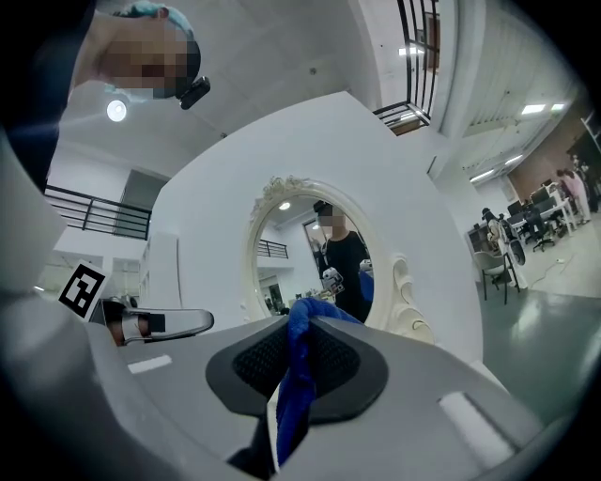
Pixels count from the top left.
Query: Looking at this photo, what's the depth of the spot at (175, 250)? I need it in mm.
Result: 1149 millimeters.
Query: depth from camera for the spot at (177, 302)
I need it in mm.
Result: 1020 millimeters.
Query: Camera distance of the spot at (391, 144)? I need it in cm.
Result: 40.9 centimeters.
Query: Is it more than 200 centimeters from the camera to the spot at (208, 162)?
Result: No.
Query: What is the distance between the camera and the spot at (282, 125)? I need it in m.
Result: 0.685 meters.
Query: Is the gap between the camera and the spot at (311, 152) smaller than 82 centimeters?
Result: Yes.
